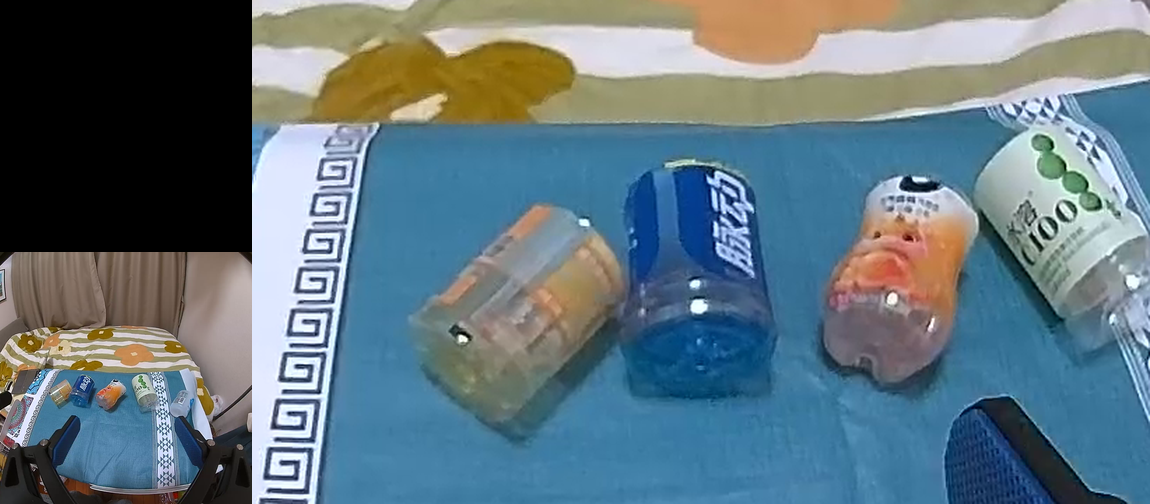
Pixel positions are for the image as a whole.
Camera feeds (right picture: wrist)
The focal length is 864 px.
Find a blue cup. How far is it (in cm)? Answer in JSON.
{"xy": [696, 277], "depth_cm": 32.8}
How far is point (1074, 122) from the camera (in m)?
0.468
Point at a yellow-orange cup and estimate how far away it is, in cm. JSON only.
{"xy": [516, 312], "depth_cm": 33.0}
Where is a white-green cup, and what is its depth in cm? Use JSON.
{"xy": [1062, 238], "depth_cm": 35.5}
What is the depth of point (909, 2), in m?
0.838
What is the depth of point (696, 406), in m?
0.352
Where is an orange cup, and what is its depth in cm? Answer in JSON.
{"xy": [892, 277], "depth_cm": 33.6}
